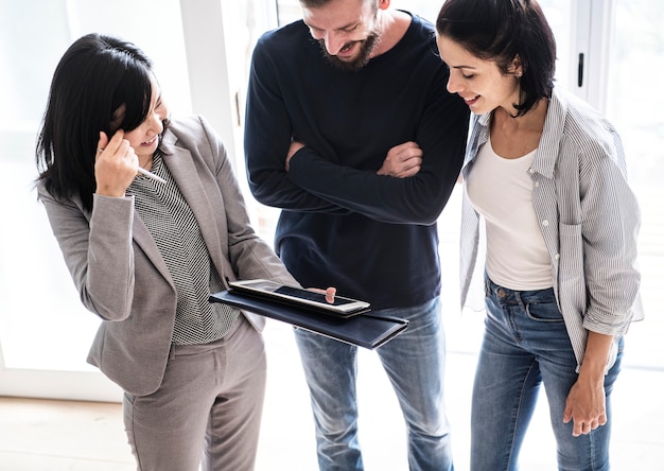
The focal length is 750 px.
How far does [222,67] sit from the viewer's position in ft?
7.59

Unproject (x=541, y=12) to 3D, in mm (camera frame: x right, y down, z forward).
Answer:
(379, -404, 1355)

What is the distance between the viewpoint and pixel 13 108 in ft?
8.42

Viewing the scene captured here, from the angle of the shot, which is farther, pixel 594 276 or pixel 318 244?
pixel 318 244

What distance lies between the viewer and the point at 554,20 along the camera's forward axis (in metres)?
2.33

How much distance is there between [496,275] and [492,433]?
0.35 meters

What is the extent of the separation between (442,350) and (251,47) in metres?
1.27

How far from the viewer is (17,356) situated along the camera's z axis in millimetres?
2885

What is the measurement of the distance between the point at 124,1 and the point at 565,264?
5.47 feet

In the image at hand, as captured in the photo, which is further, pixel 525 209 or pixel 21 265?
pixel 21 265

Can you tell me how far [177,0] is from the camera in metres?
2.36

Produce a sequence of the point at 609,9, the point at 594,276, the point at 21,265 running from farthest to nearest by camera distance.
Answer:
the point at 21,265, the point at 609,9, the point at 594,276

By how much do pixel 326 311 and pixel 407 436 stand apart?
0.61m

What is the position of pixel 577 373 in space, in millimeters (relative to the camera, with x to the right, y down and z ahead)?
(484, 273, 1478)

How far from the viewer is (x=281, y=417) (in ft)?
8.69

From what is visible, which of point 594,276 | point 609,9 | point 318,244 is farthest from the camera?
point 609,9

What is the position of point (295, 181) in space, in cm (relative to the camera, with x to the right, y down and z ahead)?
(-8, -12, 163)

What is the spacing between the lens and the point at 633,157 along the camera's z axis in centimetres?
251

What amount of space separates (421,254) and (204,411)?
60cm

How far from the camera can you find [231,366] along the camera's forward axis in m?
1.62

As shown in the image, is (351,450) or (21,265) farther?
(21,265)

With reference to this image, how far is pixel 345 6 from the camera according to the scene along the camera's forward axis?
1484 mm

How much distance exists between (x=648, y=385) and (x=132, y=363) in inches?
74.1
